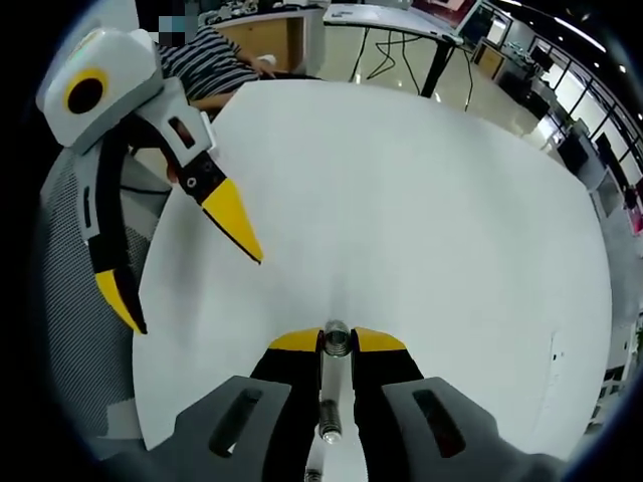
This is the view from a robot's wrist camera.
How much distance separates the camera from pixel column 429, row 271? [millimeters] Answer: about 193 mm
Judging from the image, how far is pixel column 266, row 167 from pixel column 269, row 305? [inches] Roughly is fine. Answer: about 6 in
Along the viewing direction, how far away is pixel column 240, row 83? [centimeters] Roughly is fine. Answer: about 56 cm
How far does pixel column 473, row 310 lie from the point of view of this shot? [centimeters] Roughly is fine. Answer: about 18 cm
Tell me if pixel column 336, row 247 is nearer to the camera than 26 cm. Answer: yes
